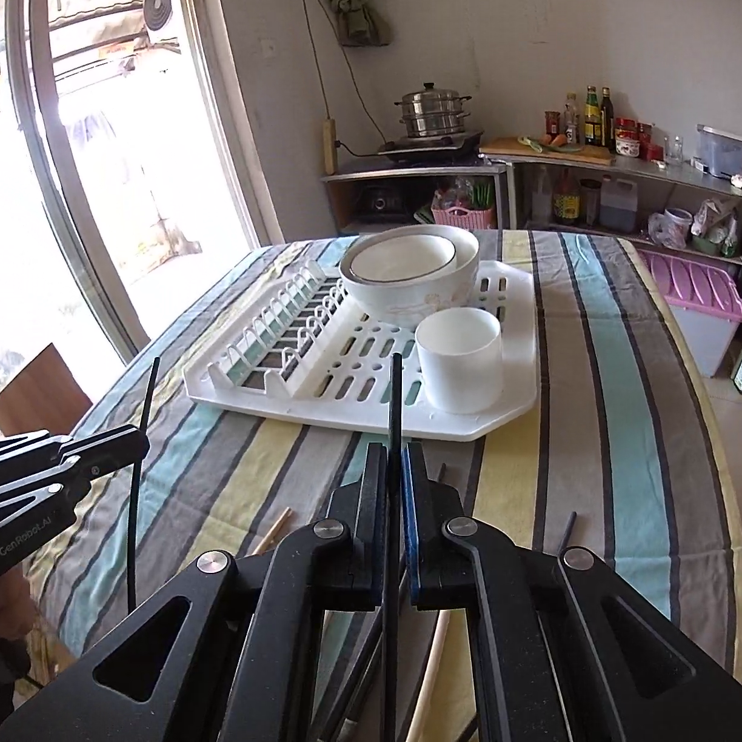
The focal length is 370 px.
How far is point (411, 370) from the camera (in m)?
0.359
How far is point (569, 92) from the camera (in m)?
1.088
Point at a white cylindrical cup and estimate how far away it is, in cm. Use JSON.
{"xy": [457, 359], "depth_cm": 26.3}
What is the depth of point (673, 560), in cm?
17.1
